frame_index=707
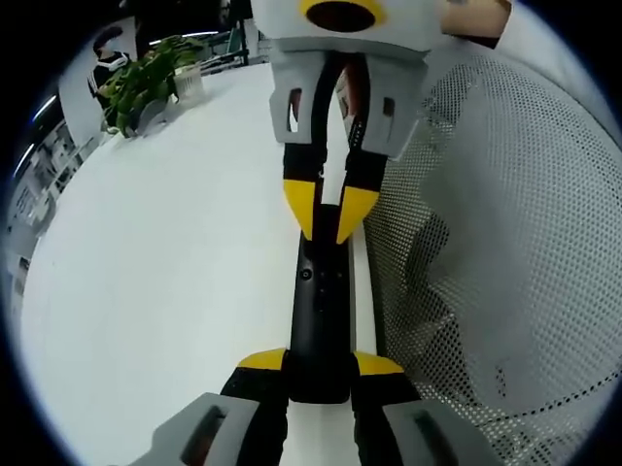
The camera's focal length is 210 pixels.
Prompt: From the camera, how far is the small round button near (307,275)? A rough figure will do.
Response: 6 inches.

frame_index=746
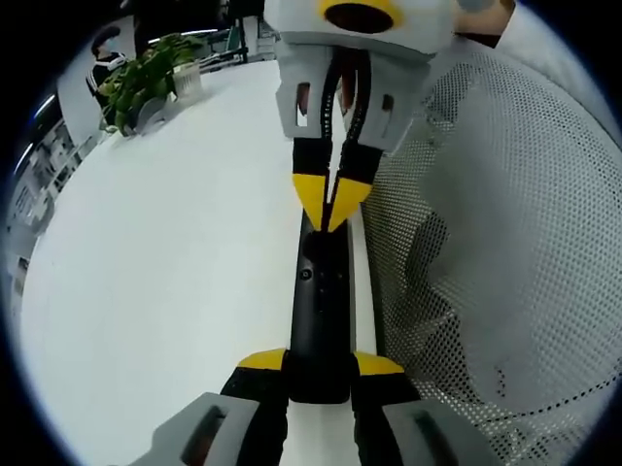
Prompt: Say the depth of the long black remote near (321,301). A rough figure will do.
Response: 5 inches.

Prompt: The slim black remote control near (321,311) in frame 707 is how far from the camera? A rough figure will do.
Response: 5 inches.

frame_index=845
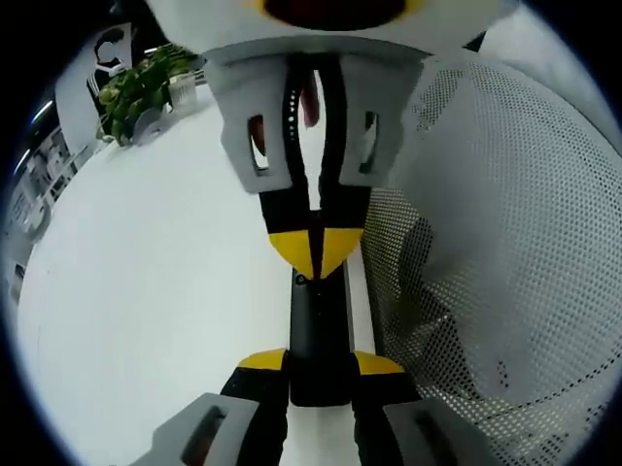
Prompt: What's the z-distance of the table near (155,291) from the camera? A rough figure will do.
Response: 6 inches.

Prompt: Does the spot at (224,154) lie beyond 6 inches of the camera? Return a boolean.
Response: True

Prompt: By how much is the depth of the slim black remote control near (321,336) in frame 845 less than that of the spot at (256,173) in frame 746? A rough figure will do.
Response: 4 inches.

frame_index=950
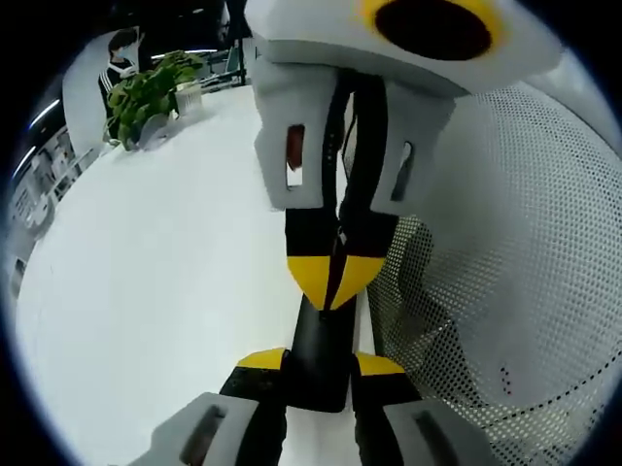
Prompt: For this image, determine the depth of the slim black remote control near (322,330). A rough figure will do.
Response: 5 inches.

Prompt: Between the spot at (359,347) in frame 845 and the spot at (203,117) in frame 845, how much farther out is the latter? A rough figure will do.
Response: 10 inches.

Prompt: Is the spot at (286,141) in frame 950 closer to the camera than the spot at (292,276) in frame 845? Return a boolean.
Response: True

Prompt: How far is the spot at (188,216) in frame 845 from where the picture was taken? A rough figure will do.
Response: 8 inches.

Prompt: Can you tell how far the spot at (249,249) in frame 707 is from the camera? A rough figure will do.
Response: 7 inches.

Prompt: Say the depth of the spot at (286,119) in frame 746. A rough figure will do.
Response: 4 inches.

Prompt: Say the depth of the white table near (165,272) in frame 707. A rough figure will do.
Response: 6 inches.

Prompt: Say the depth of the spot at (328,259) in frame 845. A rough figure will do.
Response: 5 inches.

